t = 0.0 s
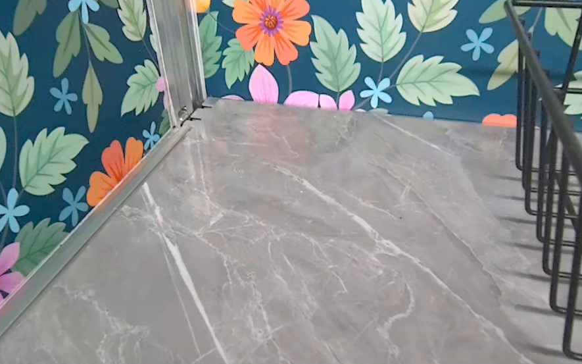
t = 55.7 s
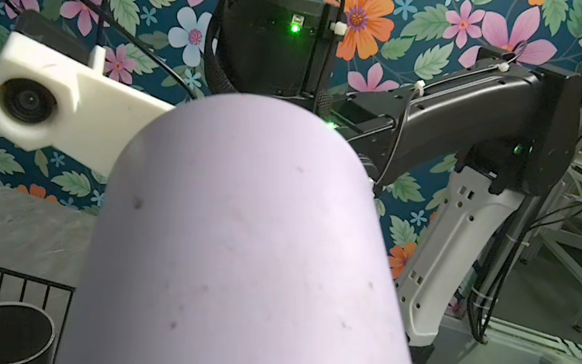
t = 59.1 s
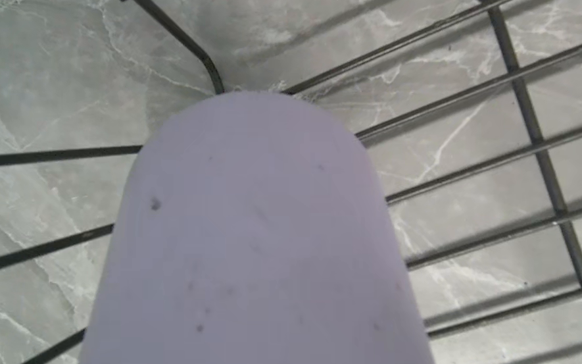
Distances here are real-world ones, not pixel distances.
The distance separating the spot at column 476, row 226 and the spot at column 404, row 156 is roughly 4 cm.
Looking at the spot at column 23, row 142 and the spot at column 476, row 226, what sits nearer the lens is the spot at column 476, row 226.
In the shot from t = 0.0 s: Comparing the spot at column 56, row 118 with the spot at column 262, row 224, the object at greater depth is the spot at column 56, row 118.
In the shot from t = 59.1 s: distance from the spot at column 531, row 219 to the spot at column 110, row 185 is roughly 19 cm
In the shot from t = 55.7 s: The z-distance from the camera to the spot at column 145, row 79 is 77 cm.
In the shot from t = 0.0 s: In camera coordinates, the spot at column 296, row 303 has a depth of 26 cm.
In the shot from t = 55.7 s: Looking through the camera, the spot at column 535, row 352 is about 87 cm away.
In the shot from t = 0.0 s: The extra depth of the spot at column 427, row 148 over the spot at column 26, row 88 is 6 cm.
